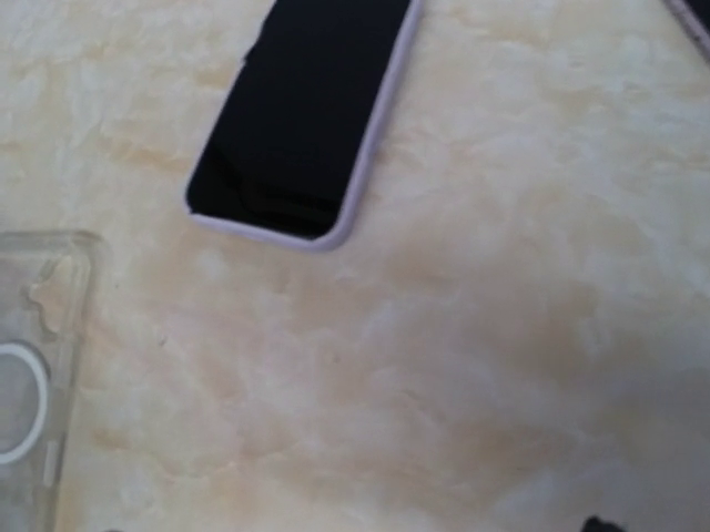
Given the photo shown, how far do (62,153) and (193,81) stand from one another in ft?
0.261

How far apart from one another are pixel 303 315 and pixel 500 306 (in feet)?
0.249

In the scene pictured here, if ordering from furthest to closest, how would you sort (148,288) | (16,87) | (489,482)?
(16,87), (148,288), (489,482)

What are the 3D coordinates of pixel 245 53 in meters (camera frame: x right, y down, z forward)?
(-0.053, -0.109, 0.277)

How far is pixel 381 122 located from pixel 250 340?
0.348 feet

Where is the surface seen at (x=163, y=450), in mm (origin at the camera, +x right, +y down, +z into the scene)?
(-73, 72, 210)

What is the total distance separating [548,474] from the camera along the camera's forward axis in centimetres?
18.4

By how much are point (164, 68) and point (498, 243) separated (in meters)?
0.196

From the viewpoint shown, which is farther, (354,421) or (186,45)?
(186,45)

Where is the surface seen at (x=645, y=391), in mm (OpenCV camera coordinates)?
(106, 45, 187)

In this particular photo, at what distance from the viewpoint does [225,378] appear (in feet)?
0.710

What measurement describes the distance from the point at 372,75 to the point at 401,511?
17.8cm

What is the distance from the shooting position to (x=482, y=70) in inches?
9.79

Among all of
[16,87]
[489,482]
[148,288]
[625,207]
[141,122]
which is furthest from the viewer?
[16,87]

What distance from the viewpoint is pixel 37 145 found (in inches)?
11.12

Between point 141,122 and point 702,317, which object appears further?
point 141,122

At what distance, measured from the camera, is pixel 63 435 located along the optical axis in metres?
0.219

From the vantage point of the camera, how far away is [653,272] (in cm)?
20.2

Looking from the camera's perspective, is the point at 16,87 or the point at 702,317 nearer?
the point at 702,317

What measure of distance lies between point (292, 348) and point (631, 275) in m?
0.134

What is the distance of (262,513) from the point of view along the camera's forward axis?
195mm

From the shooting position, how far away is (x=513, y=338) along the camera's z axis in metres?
0.203

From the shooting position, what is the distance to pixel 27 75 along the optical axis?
0.306 m
